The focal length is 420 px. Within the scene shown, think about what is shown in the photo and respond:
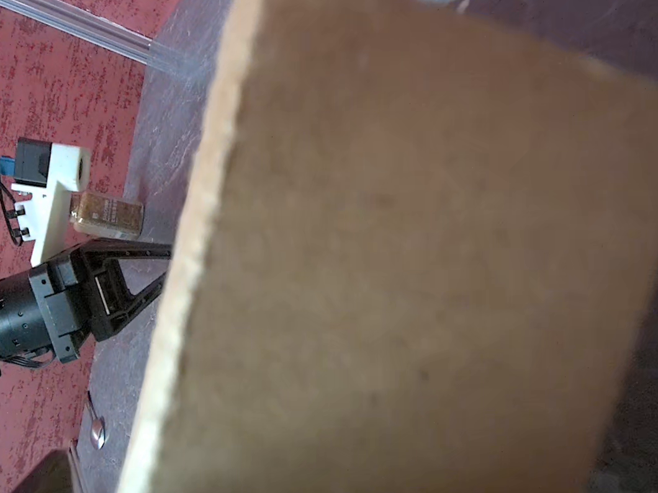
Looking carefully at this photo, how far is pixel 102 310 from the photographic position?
0.27m

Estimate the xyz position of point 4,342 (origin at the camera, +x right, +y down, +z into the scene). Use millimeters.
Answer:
(-230, 65, 254)

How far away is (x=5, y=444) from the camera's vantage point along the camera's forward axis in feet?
2.05

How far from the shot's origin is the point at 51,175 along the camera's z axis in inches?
9.98

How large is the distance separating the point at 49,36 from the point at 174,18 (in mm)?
281

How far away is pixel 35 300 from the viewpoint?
25.3 centimetres

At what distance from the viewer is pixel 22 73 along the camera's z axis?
64.3 cm

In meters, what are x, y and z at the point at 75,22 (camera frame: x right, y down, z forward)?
(-0.473, -0.399, 0.686)

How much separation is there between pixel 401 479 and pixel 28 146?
0.994ft

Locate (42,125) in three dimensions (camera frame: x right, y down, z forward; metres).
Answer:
(-0.526, -0.211, 0.665)

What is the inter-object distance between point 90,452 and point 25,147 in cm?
50.0

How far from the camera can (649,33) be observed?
0.15 meters

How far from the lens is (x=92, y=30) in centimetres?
70.7

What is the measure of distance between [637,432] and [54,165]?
1.015 ft

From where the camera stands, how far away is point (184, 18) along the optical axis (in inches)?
22.34

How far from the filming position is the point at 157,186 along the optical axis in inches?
20.83
